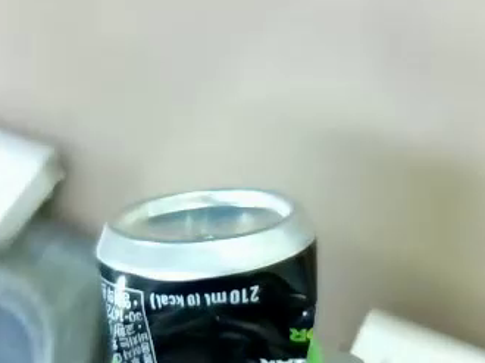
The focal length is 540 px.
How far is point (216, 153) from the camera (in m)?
0.336
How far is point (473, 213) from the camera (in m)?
0.283
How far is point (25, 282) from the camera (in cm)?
33.2
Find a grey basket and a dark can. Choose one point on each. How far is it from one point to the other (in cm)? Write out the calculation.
Grey basket: at (37, 331), depth: about 29.9 cm
Dark can: at (206, 271), depth: about 10.6 cm
Offset in the image plane: about 11.2 cm
Depth offset = 29.9 - 10.6 = 19.3 cm
Total distance = sqrt(offset in the image plane^2 + depth offset^2) = sqrt(11.2^2 + 19.3^2) = 22.3 cm
